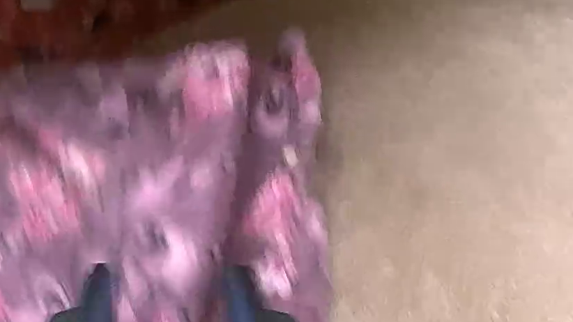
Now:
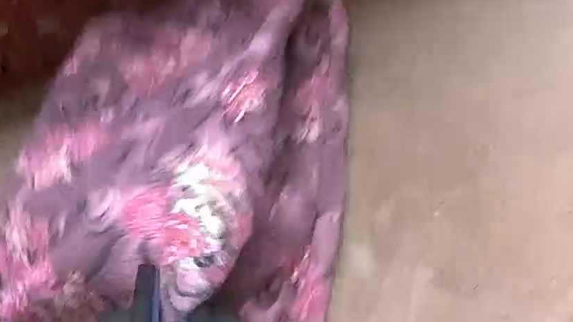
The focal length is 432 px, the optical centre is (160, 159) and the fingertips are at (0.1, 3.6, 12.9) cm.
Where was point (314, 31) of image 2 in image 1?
[275, 94]
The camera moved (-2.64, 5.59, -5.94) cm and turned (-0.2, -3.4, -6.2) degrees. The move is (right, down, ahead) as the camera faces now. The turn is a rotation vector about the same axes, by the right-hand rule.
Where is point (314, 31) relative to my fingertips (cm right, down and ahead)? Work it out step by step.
Match in image 1: (275, 94)
Lens distortion: too large to triangulate
Depth ≈ 23.6 cm
Right of the camera ≈ 9.1 cm
Down from the camera ≈ -7.6 cm
Offset = (right, down, depth) - fingertips = (9.1, -7.6, 23.6) - (0.1, 3.6, 12.9) = (9.0, -11.2, 10.7) cm
Would the fingertips close on that exact spot? no
